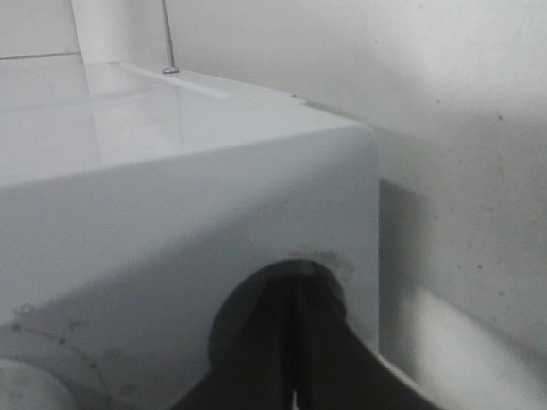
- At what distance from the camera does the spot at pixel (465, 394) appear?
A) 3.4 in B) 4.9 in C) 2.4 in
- B)
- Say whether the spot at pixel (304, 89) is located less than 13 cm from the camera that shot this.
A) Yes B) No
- B)
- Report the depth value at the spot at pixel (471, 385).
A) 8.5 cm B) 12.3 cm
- B)
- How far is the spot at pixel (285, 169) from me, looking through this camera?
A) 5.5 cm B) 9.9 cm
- B)
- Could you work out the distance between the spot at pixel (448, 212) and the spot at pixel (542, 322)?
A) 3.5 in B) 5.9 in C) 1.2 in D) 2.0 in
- C)
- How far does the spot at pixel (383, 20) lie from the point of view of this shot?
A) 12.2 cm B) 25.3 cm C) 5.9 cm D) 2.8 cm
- A)
